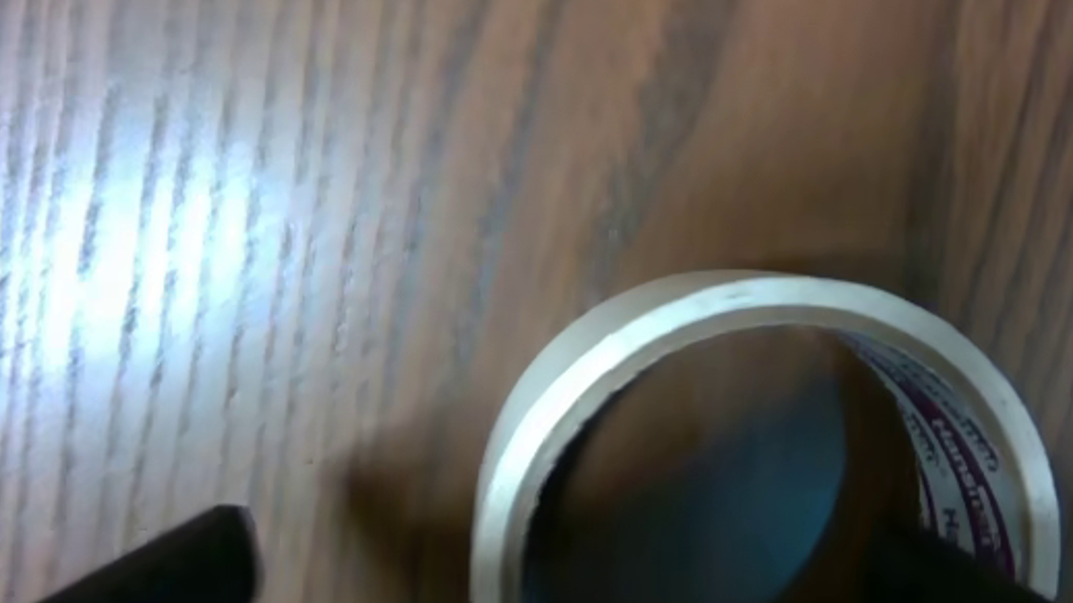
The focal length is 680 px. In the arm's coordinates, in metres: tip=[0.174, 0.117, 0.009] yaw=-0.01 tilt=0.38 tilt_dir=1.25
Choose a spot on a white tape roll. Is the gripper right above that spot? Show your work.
White tape roll: at (984, 471)
Spot straight below the gripper: (541, 539)
Error right in the image ≈ 0.071 m
Error up in the image ≈ 0.007 m
Image right, in the arm's axes = (cos(yaw), sin(yaw)) = (cos(-0.01), sin(-0.01)) = (1.000, -0.010)
Image up, in the arm's axes = (-sin(yaw), cos(yaw)) = (0.010, 1.000)
Move = error right × image right + error up × image up = 0.071 × (1.000, -0.010) + 0.007 × (0.010, 1.000) = (0.071, 0.006) m
Target = tip + move = (0.174, 0.117) + (0.071, 0.006) = (0.245, 0.123) m
Distance to move = √(0.071² + 0.006²) = 0.071 m
Lined up (within 0.02 m)? 0.071 ≥ 0.02, so no
